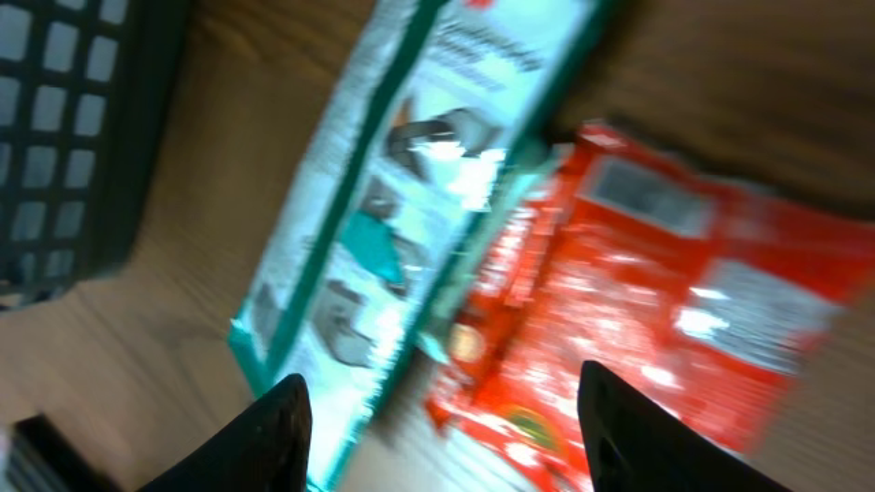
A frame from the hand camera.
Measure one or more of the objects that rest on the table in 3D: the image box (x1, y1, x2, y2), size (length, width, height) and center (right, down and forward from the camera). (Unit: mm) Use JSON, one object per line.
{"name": "red snack bag", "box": [425, 171, 576, 429], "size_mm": [141, 25, 32], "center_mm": [26, 32, 208]}

